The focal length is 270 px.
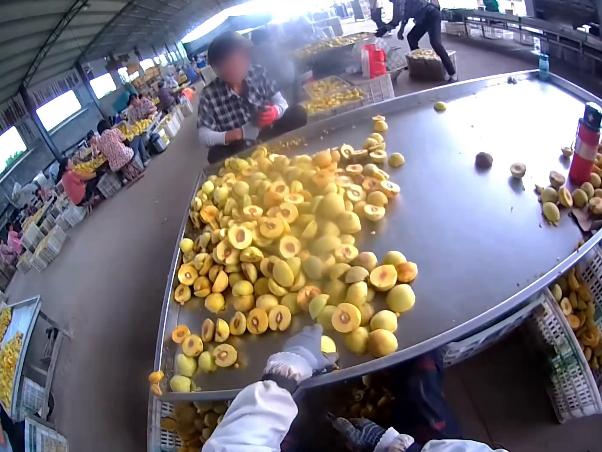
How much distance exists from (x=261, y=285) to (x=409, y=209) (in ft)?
1.55

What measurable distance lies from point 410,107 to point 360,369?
1.19 meters

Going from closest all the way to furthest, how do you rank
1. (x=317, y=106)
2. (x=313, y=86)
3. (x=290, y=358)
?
(x=290, y=358), (x=317, y=106), (x=313, y=86)

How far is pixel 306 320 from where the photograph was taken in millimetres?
636

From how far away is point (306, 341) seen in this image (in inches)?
18.59

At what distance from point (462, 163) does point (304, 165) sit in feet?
1.90

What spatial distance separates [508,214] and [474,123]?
558mm

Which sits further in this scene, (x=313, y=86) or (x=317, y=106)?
(x=313, y=86)

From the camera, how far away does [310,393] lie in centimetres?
64.3

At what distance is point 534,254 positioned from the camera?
47.3cm

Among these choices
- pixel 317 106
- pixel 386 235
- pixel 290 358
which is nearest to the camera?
pixel 290 358

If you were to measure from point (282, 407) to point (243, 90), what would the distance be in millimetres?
1378

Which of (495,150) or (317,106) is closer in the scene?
(495,150)

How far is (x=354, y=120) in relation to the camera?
3.946 ft

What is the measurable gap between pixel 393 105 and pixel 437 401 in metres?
1.27

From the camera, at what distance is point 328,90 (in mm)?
2122

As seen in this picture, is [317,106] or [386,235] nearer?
[386,235]

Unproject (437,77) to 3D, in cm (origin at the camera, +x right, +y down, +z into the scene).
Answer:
(142.1, -154.2, 221.9)

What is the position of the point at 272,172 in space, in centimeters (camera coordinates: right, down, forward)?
(-10.5, -19.8, 97.4)

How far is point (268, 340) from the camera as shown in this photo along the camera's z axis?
2.011 ft

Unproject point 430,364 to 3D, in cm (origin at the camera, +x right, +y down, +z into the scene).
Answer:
(24.2, 26.8, 41.7)

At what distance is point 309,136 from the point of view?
4.040ft

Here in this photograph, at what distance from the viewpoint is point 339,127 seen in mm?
1204
